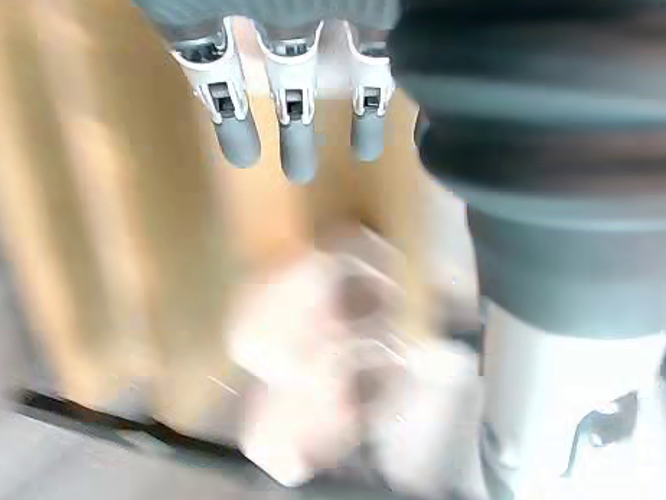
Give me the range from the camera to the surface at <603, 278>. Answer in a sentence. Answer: Along the camera's viewing axis, the surface at <603, 278> is 6.2 cm out.
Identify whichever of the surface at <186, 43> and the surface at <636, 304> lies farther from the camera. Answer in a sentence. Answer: Looking at the surface at <186, 43> and the surface at <636, 304>, the one further back is the surface at <186, 43>.
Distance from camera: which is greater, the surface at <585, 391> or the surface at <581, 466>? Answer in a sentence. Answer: Of the surface at <585, 391> and the surface at <581, 466>, the one farther from the camera is the surface at <581, 466>.
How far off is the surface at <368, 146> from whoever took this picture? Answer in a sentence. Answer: Along the camera's viewing axis, the surface at <368, 146> is 16.7 cm out.
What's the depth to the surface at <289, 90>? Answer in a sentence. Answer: The surface at <289, 90> is at a depth of 12.6 cm.
